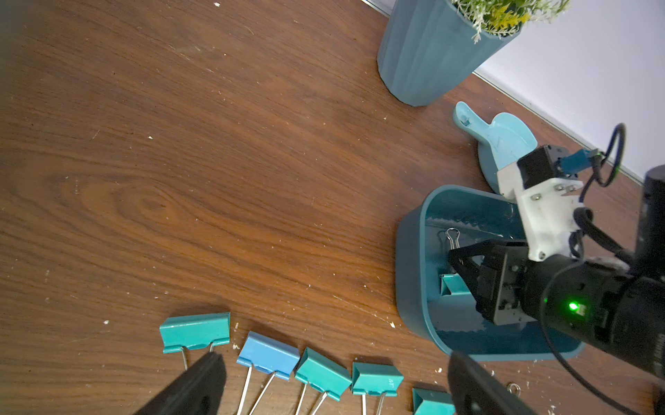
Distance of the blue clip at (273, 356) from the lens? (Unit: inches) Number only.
8.5
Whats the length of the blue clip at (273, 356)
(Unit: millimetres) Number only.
51
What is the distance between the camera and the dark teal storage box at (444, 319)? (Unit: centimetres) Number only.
29.2
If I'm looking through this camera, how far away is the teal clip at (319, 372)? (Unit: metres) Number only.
0.226
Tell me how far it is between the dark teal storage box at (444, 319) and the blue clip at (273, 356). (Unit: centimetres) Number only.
20.8
